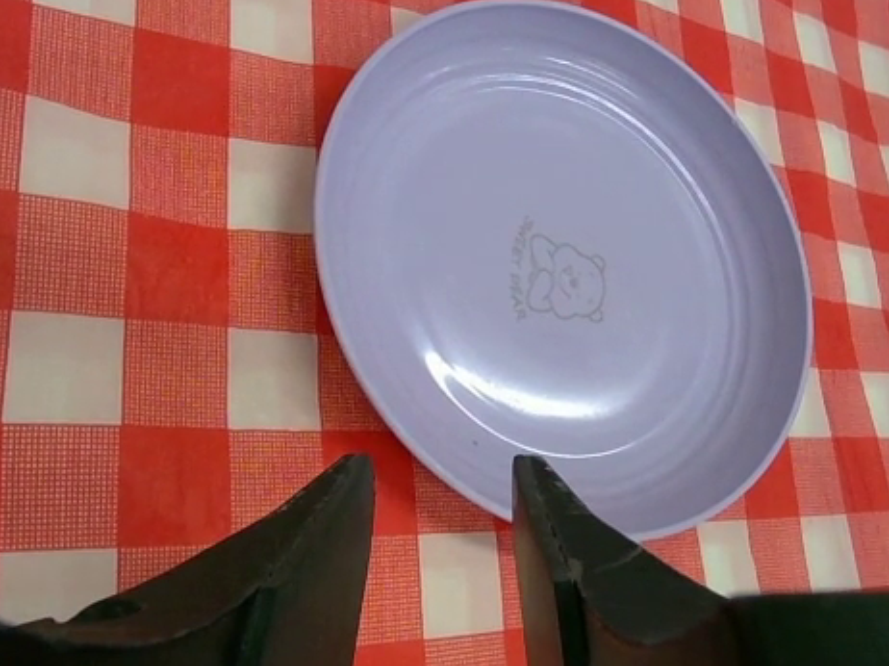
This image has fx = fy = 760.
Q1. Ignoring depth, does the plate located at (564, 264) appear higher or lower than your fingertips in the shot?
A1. In the shot, the plate located at (564, 264) appears higher than the fingertips.

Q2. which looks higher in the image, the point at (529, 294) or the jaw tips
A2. The point at (529, 294) is higher in the image.

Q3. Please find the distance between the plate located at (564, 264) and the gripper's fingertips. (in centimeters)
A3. 15 centimeters from the fingertips.

